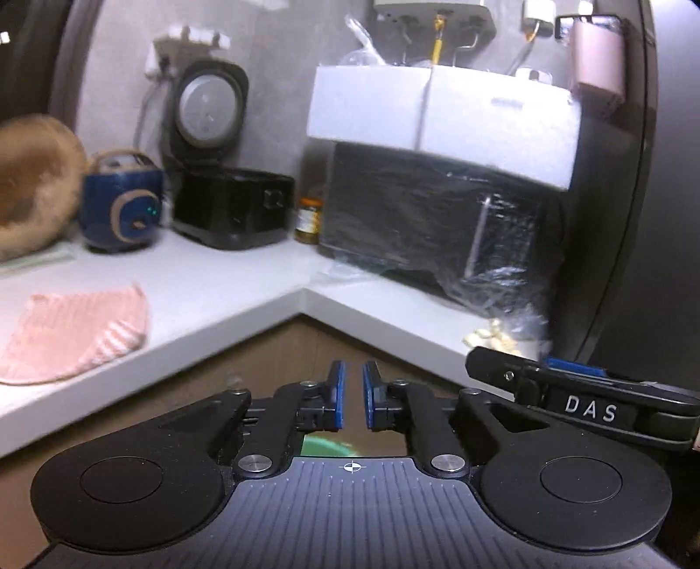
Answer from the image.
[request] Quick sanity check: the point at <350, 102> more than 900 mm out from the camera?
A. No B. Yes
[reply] A.
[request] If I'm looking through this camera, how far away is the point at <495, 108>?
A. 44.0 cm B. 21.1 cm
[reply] A.
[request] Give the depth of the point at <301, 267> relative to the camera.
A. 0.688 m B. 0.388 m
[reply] A.
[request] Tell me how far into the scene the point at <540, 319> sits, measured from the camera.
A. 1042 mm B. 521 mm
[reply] B.
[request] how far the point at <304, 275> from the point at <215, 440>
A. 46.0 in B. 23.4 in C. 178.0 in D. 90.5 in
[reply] B.
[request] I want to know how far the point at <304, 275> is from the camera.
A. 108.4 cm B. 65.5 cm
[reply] B.
